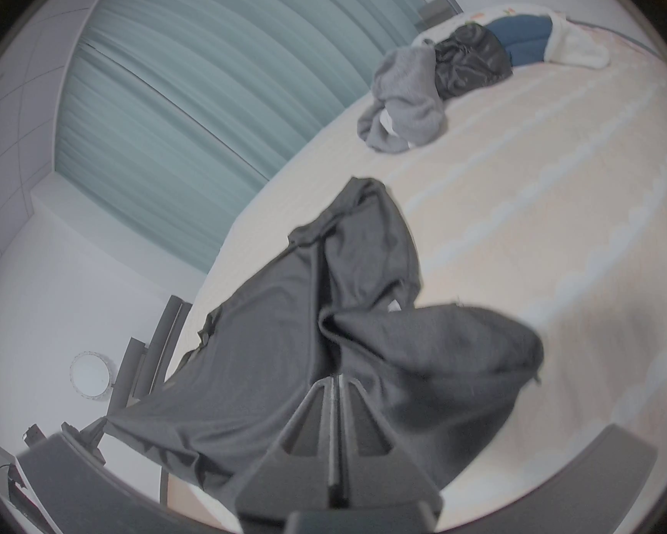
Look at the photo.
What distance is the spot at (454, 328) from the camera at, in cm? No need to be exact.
10 cm

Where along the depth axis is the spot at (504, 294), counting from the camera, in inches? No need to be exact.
4 in

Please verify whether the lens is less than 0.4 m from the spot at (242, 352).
yes

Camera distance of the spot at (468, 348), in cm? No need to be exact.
9 cm

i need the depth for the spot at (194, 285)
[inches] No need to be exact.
86 in

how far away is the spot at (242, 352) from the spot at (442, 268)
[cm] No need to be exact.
29 cm

